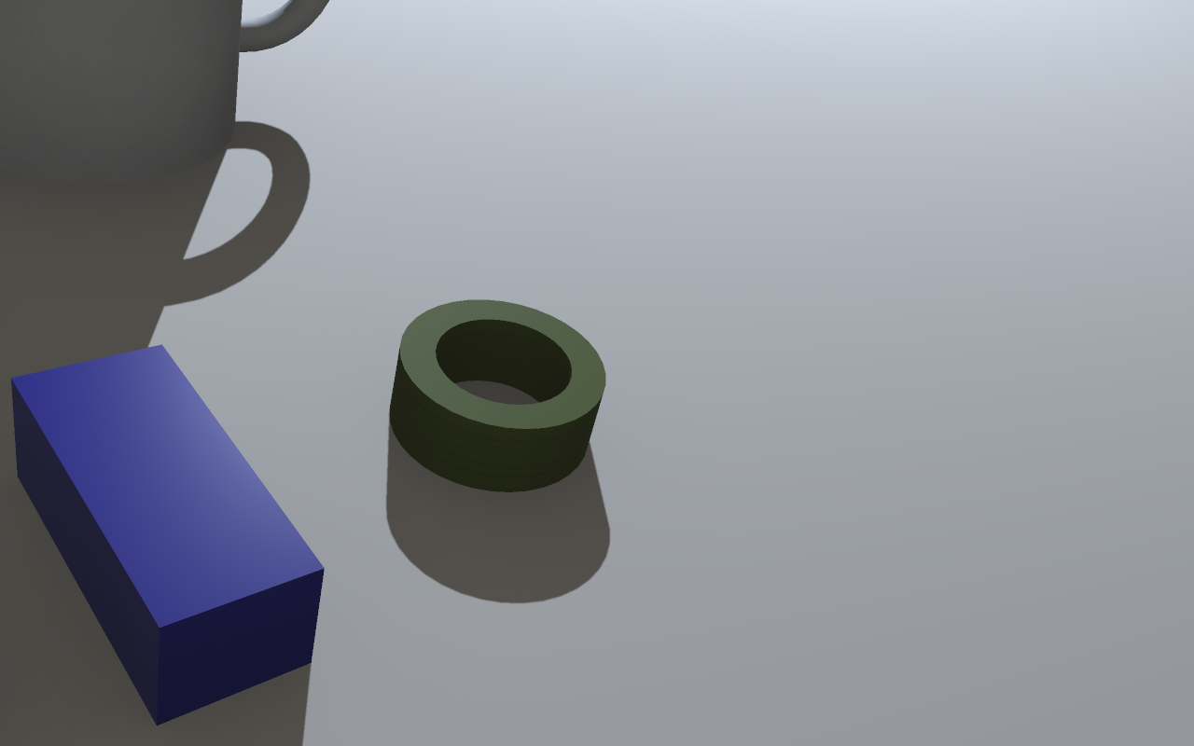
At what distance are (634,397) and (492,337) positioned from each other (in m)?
0.042

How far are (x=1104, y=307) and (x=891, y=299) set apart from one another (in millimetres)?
84

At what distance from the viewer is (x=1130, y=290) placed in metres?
0.436

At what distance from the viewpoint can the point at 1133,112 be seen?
0.585m

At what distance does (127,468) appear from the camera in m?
0.227

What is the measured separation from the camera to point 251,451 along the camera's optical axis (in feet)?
0.901

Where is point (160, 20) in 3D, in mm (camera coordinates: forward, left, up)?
(325, 113, 92)

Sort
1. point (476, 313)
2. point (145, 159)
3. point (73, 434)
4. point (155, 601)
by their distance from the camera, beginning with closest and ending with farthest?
point (155, 601), point (73, 434), point (476, 313), point (145, 159)

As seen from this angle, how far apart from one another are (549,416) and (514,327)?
0.035m

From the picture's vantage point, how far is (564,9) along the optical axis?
0.525m

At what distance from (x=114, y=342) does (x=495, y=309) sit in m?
0.090

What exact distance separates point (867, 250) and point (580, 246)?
0.103 metres

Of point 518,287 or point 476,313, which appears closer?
point 476,313

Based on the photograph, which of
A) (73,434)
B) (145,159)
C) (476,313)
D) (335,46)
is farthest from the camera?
(335,46)

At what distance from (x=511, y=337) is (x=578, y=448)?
0.115ft

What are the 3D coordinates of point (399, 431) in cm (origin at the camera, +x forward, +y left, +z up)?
(28.6, 4.5, -1.3)

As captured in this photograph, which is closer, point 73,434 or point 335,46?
point 73,434

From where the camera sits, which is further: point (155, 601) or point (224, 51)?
point (224, 51)

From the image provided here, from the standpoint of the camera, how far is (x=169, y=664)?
0.683 ft

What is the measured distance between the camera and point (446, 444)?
0.906 feet

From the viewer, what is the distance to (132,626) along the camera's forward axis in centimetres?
21.3

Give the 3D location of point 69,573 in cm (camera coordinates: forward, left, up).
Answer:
(23.7, 10.0, -3.8)

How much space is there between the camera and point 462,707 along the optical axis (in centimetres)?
23.4
